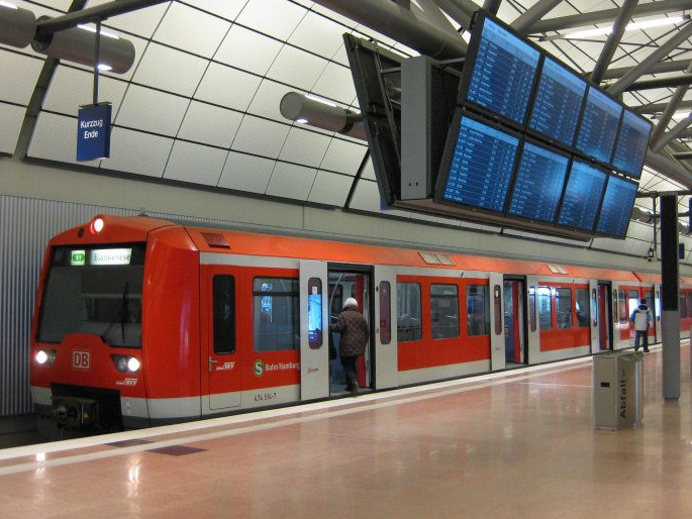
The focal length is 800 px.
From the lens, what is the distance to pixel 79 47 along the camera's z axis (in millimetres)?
9609

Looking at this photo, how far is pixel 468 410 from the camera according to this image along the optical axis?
11.5m

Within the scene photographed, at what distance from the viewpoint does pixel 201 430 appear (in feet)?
30.9

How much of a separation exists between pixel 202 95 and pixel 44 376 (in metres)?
7.52

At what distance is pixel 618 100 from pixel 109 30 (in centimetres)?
856

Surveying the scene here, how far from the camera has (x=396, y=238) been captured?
23247 mm

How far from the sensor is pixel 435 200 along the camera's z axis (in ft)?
23.5

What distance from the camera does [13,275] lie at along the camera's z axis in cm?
1245

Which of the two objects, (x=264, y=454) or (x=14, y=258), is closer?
(x=264, y=454)

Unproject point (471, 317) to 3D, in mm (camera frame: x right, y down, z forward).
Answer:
(2593, 1201, 16558)

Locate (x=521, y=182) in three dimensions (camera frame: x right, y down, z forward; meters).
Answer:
(1.93, -0.85, 8.77)

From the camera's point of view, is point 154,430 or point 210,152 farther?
point 210,152

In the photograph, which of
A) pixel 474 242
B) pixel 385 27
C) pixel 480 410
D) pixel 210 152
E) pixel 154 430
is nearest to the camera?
pixel 385 27

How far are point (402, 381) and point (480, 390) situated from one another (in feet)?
4.55

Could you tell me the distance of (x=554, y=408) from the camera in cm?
1174

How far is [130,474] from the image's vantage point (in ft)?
24.0

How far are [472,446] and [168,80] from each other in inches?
387

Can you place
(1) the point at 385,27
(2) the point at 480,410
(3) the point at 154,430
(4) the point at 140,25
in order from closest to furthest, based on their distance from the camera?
(1) the point at 385,27 < (3) the point at 154,430 < (2) the point at 480,410 < (4) the point at 140,25

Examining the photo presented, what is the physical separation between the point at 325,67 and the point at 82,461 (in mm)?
12218

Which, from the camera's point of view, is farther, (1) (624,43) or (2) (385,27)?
(1) (624,43)

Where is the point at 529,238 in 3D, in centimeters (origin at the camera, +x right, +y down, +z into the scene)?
(714, -81, 3105)

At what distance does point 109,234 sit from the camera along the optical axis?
10288 millimetres

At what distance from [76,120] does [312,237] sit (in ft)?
17.1
